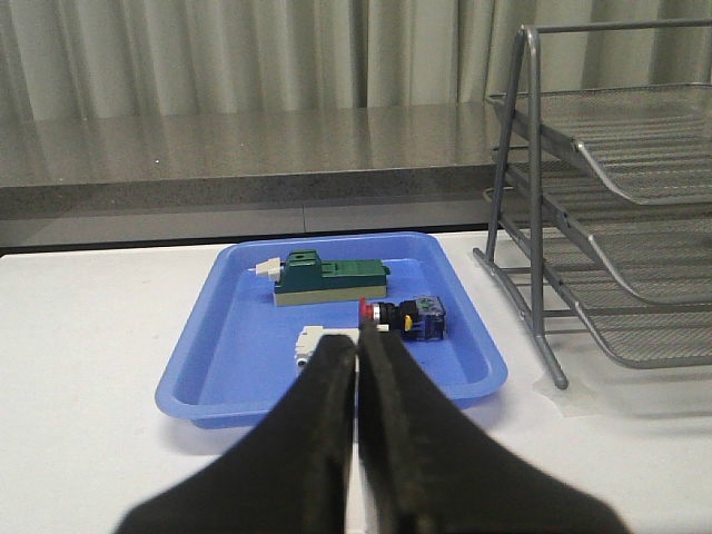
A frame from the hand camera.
<question>The spot at (502, 168): how much farther than the spot at (691, 152)? A rough figure will do. Reply in plain English.</question>
<answer>Depth difference is 91 mm.</answer>
<question>Range to the spot at (694, 147)? A rough figure will do. Reply in plain English.</question>
<answer>Looks like 486 mm.</answer>
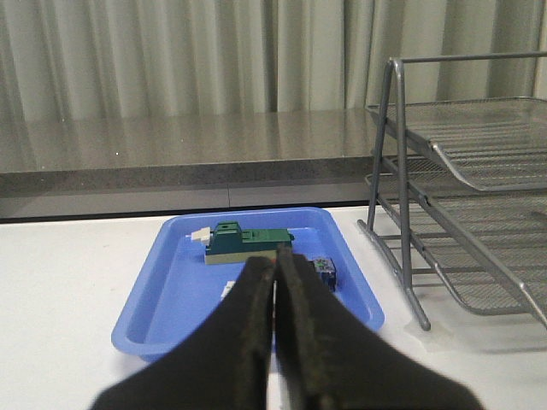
<question>The spot at (71, 28): how much farther than the spot at (224, 314)? A rough figure will do. Reply in plain English.</question>
<answer>Depth difference is 1118 mm.</answer>
<question>Range to the spot at (237, 26)? A rough figure will do. Reply in plain English.</question>
<answer>Looks like 1271 mm.</answer>
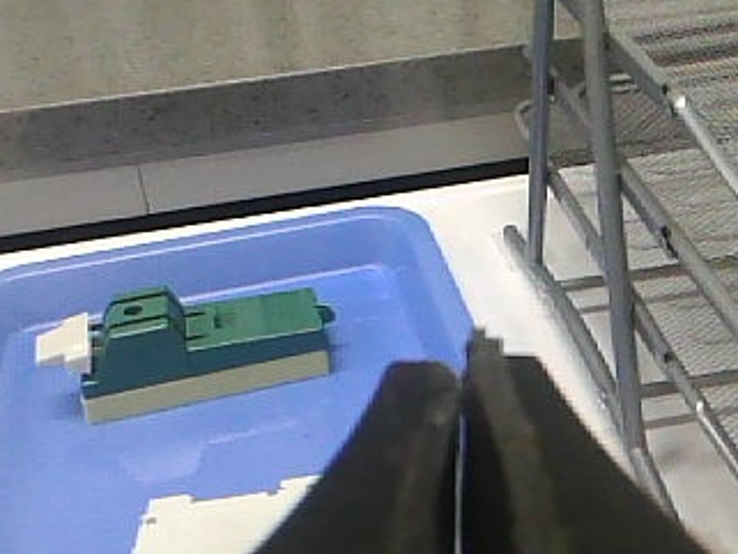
<question>Range to the spot at (506, 72)? A rough figure will do. Reply in plain English.</question>
<answer>Looks like 718 mm.</answer>
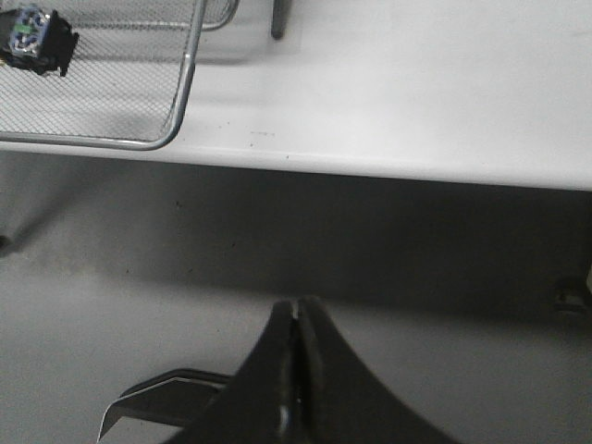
<question>Range to the spot at (293, 390)? A rough figure will do. Reply in plain English.</question>
<answer>Looks like 80 mm.</answer>
